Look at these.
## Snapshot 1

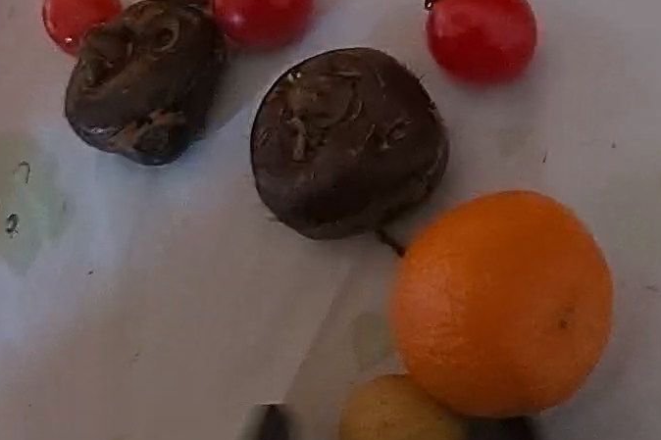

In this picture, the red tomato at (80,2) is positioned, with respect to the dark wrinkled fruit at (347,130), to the left.
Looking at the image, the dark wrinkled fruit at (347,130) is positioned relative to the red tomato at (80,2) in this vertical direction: down.
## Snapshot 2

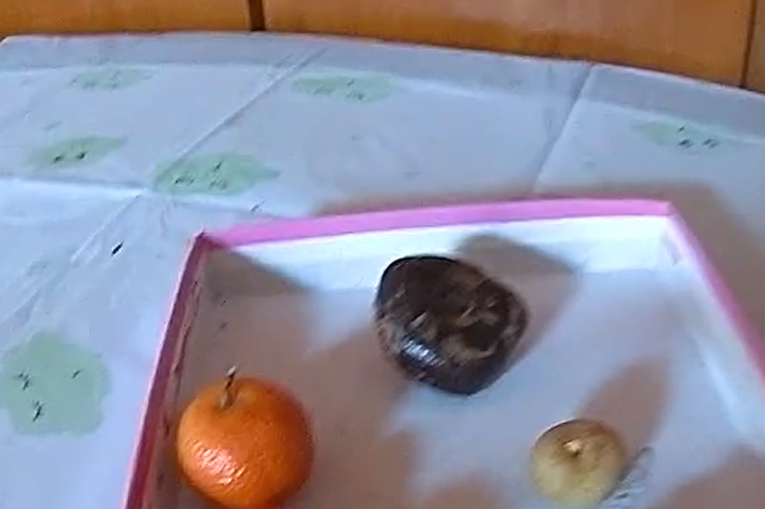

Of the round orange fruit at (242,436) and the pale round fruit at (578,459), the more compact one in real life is the pale round fruit.
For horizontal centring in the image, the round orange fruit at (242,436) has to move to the right.
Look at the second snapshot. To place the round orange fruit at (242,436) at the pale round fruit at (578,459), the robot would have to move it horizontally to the right in the image.
